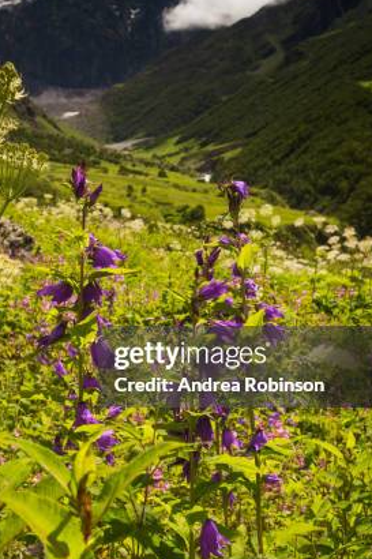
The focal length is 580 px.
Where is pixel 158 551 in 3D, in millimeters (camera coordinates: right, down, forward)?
(-144, 1396, 3130)

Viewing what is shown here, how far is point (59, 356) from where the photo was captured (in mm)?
9101

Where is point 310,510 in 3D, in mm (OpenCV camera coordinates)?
(846, 1574, 4179)

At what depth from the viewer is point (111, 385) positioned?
8126 mm

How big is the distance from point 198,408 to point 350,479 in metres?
1.21

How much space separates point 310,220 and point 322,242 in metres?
16.4

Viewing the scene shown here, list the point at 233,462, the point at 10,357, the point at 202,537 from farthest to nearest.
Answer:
the point at 10,357 → the point at 202,537 → the point at 233,462

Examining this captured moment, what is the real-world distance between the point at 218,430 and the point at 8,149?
2769mm

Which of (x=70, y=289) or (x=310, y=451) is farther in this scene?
(x=310, y=451)

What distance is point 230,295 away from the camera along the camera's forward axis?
185 inches

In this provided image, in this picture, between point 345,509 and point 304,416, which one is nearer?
point 345,509

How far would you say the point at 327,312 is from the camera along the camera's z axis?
1242cm

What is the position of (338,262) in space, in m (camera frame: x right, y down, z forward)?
(4.24, -0.49, 16.37)

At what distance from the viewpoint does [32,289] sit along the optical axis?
1195 cm

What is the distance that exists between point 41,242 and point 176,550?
45.8 feet

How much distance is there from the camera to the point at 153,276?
553 inches

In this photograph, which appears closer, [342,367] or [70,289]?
[70,289]

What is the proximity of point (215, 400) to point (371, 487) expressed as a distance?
2381 millimetres

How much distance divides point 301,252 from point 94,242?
15587 mm

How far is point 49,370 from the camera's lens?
8980mm

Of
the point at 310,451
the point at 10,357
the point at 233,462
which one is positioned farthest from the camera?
the point at 10,357

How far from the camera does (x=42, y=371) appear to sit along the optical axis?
9111 mm

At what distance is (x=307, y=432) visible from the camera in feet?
27.6
